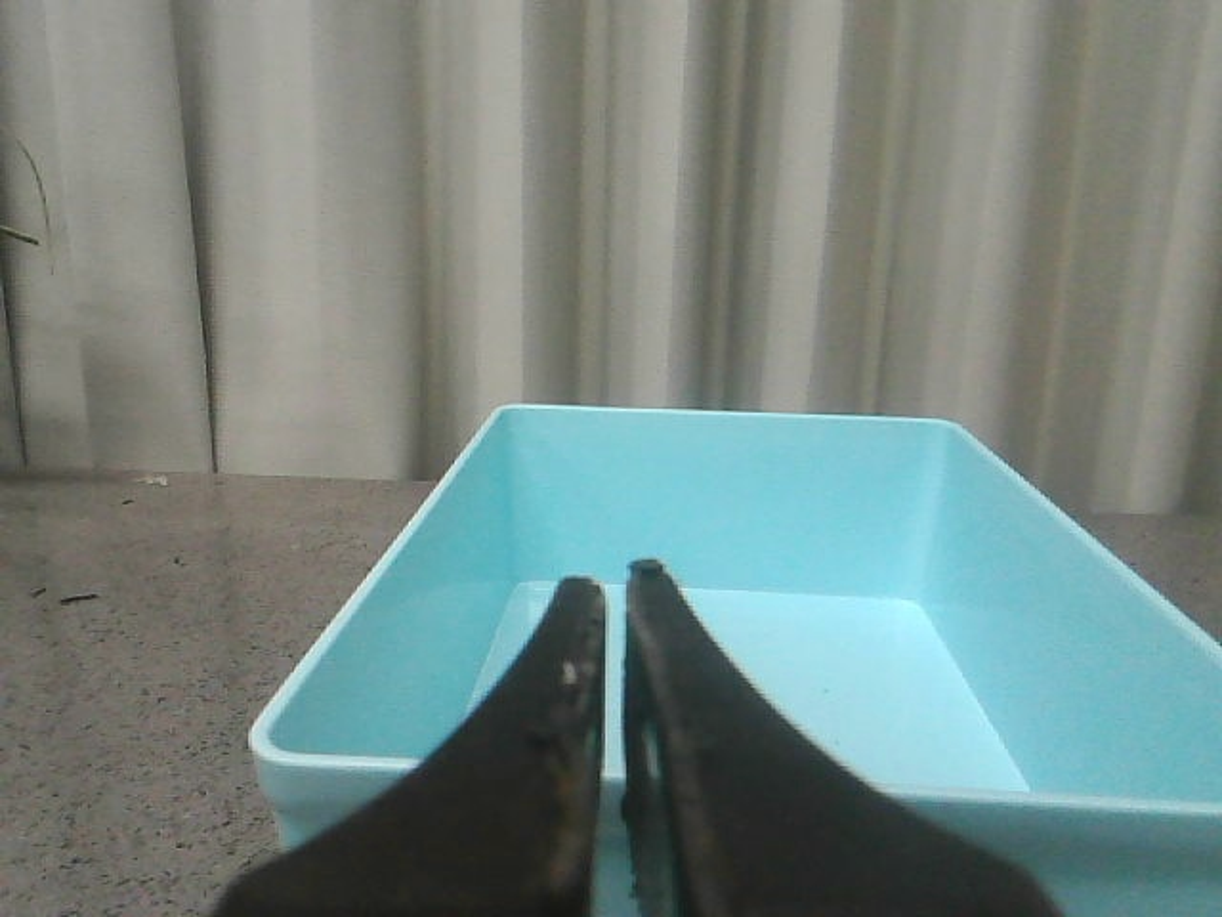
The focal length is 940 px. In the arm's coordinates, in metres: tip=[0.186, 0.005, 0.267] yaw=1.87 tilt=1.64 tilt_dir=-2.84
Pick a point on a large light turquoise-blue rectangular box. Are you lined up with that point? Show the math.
Large light turquoise-blue rectangular box: pixel (944, 631)
Spot straight below the gripper: below the image
Gap right in the image ~ 0.175 m
Gap up in the image ~ 0.293 m
Image right, in the arm's axes = (cos(yaw), sin(yaw)) = (cos(1.87), sin(1.87)) = (-0.295, 0.956)
Image up, in the arm's axes = (-sin(yaw), cos(yaw)) = (-0.956, -0.295)
Move = gap right * image right + gap up * image up = 0.175 * (-0.295, 0.956) + 0.293 * (-0.956, -0.295) = (-0.332, 0.081) m
Target = tip + move = (0.186, 0.005) + (-0.332, 0.081) = (-0.146, 0.086) m
Distance to move = sqrt((-0.332)**2 + 0.081**2) = 0.342 m
Lined up (within 0.02 m)? 0.342 >= 0.02, so no
